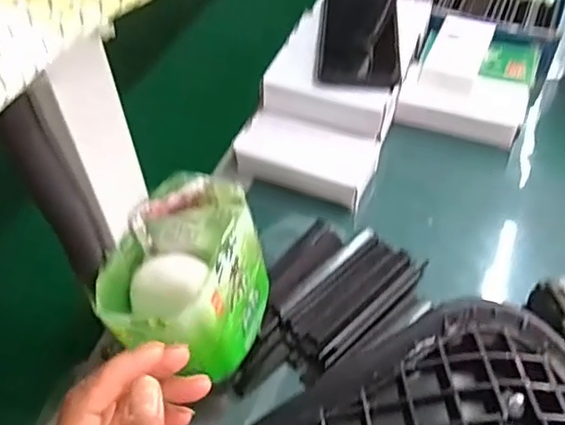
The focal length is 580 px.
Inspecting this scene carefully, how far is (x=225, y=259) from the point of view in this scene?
1.128 ft

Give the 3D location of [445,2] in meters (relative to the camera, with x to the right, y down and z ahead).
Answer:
(0.205, -0.263, 0.723)

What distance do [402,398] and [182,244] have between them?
17.0cm

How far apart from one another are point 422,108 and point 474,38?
0.339ft

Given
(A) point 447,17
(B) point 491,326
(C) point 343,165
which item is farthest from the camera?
(A) point 447,17

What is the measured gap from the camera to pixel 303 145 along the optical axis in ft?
1.820

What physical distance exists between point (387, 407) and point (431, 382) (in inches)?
1.31

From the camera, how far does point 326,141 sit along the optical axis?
55.7cm

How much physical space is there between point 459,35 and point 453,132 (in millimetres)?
108

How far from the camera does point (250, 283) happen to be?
0.378 m

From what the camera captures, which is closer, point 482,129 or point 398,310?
point 398,310

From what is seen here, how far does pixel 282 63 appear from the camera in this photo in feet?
1.884

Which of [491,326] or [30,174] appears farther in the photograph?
[491,326]

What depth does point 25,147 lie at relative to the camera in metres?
0.278

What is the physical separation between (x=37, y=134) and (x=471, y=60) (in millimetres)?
457

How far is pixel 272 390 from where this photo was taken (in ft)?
1.393

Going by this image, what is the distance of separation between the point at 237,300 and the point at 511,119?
0.353 meters

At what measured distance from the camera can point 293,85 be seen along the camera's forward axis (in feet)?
1.849

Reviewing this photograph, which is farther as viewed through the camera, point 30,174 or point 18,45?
point 30,174

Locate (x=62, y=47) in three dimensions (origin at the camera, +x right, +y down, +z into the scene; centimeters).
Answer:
(-9.4, -7.1, 24.6)

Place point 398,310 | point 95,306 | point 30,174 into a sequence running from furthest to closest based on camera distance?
1. point 398,310
2. point 95,306
3. point 30,174

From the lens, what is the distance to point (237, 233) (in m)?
0.352

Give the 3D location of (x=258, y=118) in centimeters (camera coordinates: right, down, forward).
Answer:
(-2.4, -9.2, 56.5)
